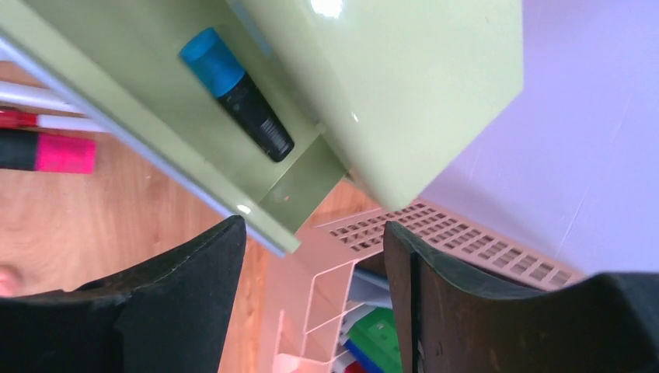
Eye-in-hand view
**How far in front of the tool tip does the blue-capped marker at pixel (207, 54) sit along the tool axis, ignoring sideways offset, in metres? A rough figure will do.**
approximately 0.10 m

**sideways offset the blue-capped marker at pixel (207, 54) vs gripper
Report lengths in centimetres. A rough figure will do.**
left: 6 cm

